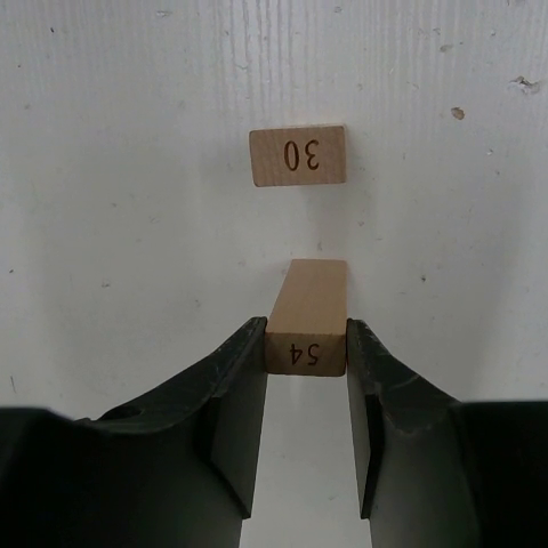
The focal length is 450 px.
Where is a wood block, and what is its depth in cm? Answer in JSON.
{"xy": [305, 328], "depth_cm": 13.8}
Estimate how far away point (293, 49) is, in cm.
17.2
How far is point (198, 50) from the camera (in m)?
0.17
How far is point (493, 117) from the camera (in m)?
0.18
